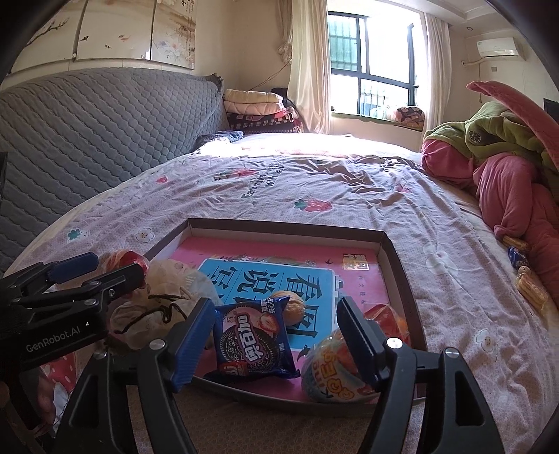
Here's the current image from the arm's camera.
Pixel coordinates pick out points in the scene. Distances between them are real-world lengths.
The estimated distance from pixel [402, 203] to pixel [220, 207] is 39.5cm.
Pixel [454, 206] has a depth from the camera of 41.0cm.
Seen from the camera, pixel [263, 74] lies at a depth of 201.1cm.
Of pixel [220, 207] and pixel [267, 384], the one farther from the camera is pixel [220, 207].
